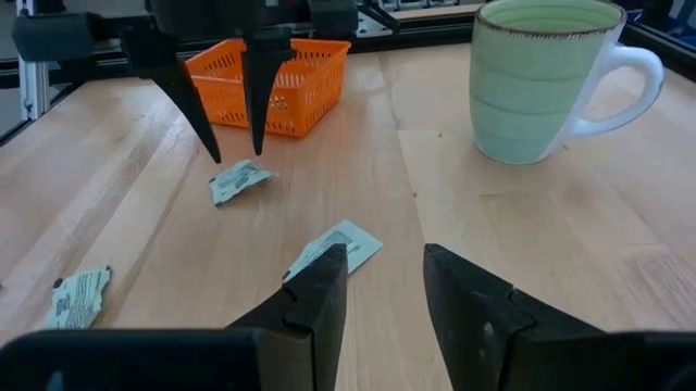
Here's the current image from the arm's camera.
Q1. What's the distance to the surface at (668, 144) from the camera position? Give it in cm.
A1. 27.8 cm or so.

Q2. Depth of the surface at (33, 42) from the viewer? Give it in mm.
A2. About 170 mm from the camera.

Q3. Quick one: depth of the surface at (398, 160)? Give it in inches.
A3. Roughly 11.6 in.

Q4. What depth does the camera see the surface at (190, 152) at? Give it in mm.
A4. It's 331 mm away.

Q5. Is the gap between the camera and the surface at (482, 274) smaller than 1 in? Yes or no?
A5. no

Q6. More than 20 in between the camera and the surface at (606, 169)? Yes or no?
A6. no

